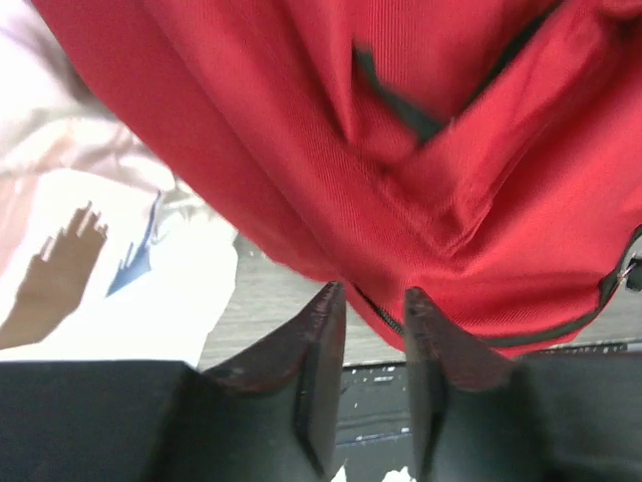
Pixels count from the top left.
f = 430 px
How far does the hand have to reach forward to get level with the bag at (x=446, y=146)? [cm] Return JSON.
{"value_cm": 7.2}
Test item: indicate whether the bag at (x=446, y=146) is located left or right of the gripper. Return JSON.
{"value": "right"}
